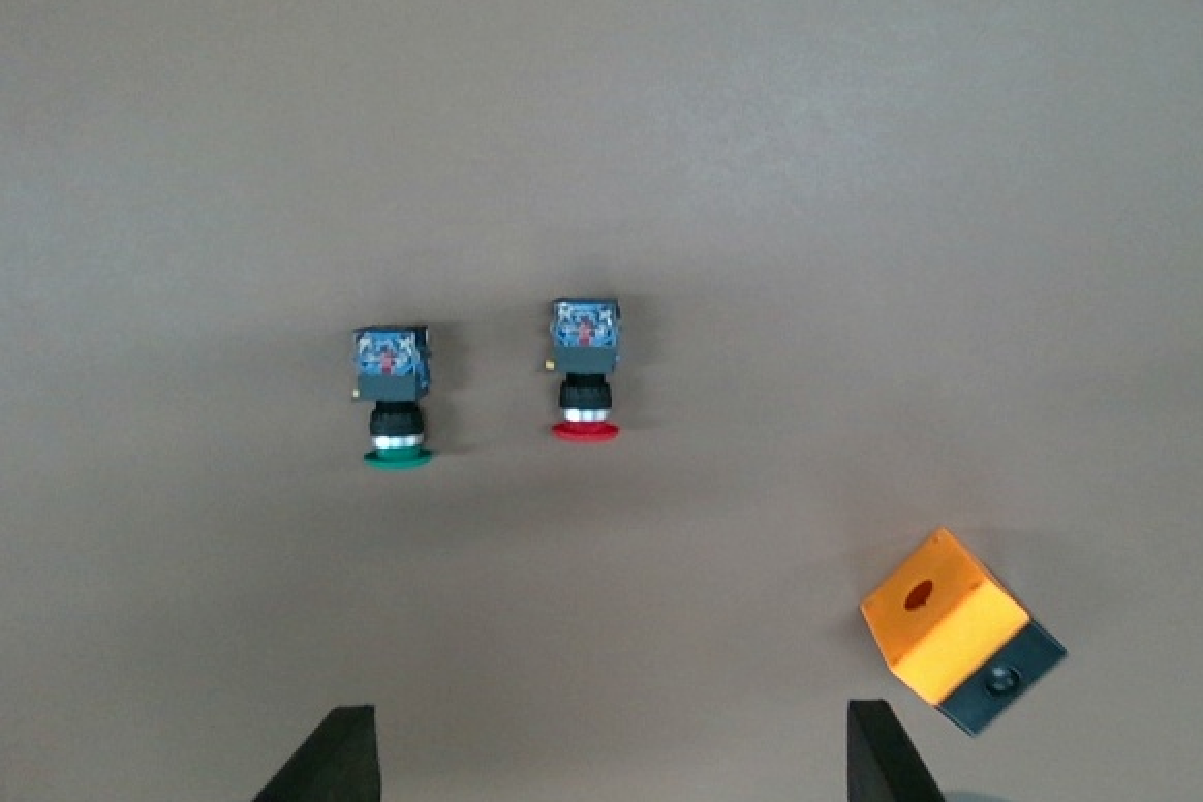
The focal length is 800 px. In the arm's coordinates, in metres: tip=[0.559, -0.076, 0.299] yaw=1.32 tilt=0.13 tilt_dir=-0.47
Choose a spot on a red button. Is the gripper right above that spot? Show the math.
Red button: at (585, 371)
Going straight down, the gripper lands at: (656, 400)
Gap right in the picture ≈ -0.037 m
Gap up in the picture ≈ 0.023 m
Picture right, in the arm's axes = (cos(yaw), sin(yaw)) = (cos(1.32), sin(1.32)) = (0.248, 0.969)
Picture up, in the arm's axes = (-sin(yaw), cos(yaw)) = (-0.969, 0.248)
Move = gap right * picture right + gap up * picture up = -0.037 * (0.248, 0.969) + 0.023 * (-0.969, 0.248) = (-0.031, -0.030) m
Target = tip + move = (0.559, -0.076) + (-0.031, -0.030) = (0.528, -0.106) m
Length of the move = sqrt((-0.031)^2 + (-0.030)^2) = 0.043 m
Lined up (within 0.02 m)? 0.043 >= 0.02, so no
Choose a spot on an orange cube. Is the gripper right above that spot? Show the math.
Orange cube: at (955, 619)
Going straight down, the gripper lands at: (656, 400)
Gap right in the picture ≈ 0.157 m
Gap up in the picture ≈ -0.103 m
Picture right, in the arm's axes = (cos(yaw), sin(yaw)) = (cos(1.32), sin(1.32)) = (0.248, 0.969)
Picture up, in the arm's axes = (-sin(yaw), cos(yaw)) = (-0.969, 0.248)
Move = gap right * picture right + gap up * picture up = 0.157 * (0.248, 0.969) + (-0.103) * (-0.969, 0.248) = (0.139, 0.127) m
Target = tip + move = (0.559, -0.076) + (0.139, 0.127) = (0.698, 0.051) m
Length of the move = sqrt(0.139^2 + 0.127^2) = 0.188 m
Lined up (within 0.02 m)? 0.188 >= 0.02, so no
